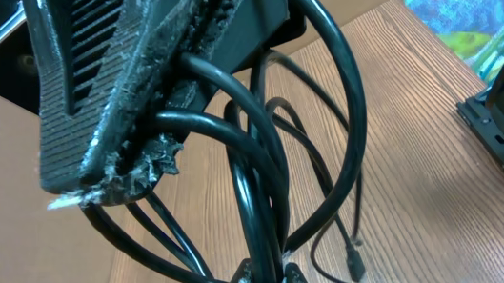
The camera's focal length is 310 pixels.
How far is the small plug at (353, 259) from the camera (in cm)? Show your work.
Physical size ≈ 4.6 cm
Opposite edges: (350, 247), (360, 280)
Size in the image = √((360 - 350)² + (280 - 247)²) = 34 px
Distance = focal length × physical size / size in the image = 310 × 4.6 / 34 = 41.9 cm
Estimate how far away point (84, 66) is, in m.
0.070
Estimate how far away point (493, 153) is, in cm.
40.0
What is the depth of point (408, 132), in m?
0.503
